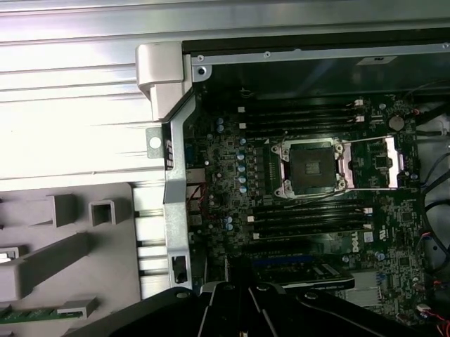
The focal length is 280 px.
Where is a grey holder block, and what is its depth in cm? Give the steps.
Location: (65, 212)
Endpoints: (54, 195), (54, 227)
Size in pixels = 227 - 195 = 32 px
True size: about 3.7 cm
Distance = focal length * true size / size in pixels = 280 * 3.7 / 32 = 32.4 cm
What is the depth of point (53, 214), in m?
0.324
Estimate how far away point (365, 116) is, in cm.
36.2
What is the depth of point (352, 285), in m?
0.291
